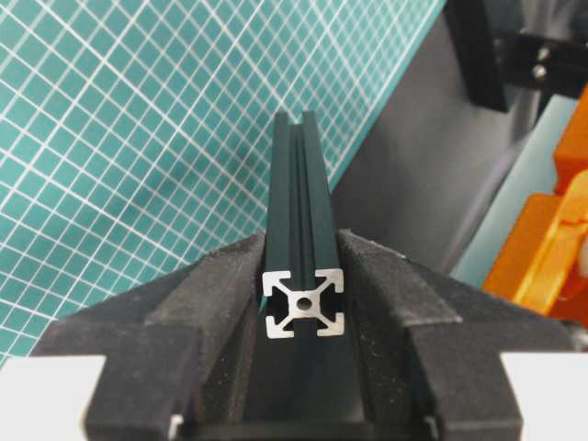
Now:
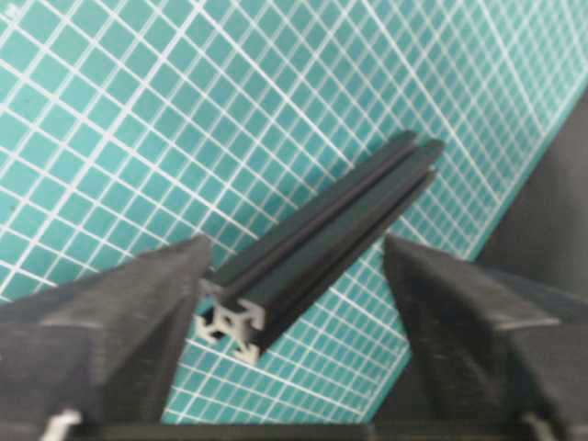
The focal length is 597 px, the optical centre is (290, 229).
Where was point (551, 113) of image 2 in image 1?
[377, 88]
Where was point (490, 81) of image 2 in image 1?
[315, 54]
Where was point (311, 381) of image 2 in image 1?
hidden
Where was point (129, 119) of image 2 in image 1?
out of view
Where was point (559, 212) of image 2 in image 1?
[392, 181]
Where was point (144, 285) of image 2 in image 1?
on the gripper
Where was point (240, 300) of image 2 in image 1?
moved
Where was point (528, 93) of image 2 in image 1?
[353, 67]
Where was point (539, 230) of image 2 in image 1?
[375, 197]
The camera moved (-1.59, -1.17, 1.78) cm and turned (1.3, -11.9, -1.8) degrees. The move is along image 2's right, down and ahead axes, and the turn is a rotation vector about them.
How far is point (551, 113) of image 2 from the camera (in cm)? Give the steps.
Match in image 1: (377, 88)
Lens distortion: small
With the camera's turn undone = (377, 88) rotated by (-1.3, 11.9, 1.8) degrees = (513, 100)
Parallax in x = 513 - 551 = -38 px
Pixels from centre = 513 - 290 = 223 px
Depth = (focal length × move right - pixels from centre × move ahead) / parallax = (597 × (-1.59) - 223 × 1.78) / (-38) = (-949.23 - 396.94) / (-38) = -1346.17 / (-38) = 35.4 cm
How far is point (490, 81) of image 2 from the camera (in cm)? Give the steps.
Match in image 1: (315, 54)
Lens distortion: small
With the camera's turn undone = (315, 54) rotated by (-1.3, 11.9, 1.8) degrees = (447, 66)
Parallax in x = 447 - 490 = -43 px
Pixels from centre = 447 - 290 = 157 px
Depth = (focal length × move right - pixels from centre × move ahead) / parallax = (597 × (-1.59) - 157 × 1.78) / (-43) = (-949.23 - 279.46) / (-43) = -1228.69 / (-43) = 28.6 cm
